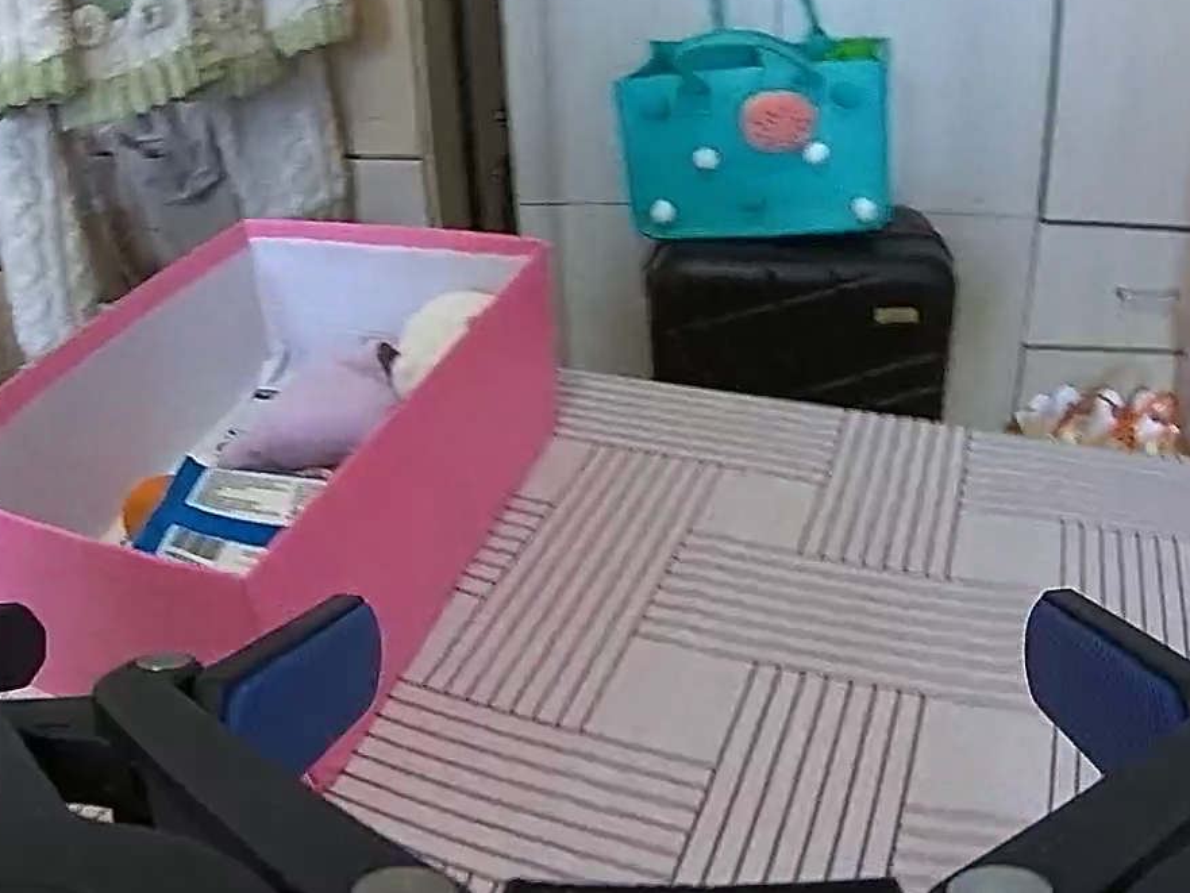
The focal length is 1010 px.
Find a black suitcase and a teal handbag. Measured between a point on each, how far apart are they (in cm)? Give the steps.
Black suitcase: pixel (846, 320), depth ≈ 112.3 cm
Teal handbag: pixel (740, 131), depth ≈ 107.5 cm
Gap in the image plane ≈ 23.6 cm
Depth gap = 112.3 - 107.5 = 4.8 cm
Total distance = sqrt(gap in the image plane^2 + depth gap^2) = sqrt(23.6^2 + 4.8^2) = 24.1 cm
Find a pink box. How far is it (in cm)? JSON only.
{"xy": [20, 485], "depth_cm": 39.8}
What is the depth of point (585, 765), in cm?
35.9
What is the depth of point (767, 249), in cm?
113.5
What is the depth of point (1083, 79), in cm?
117.4
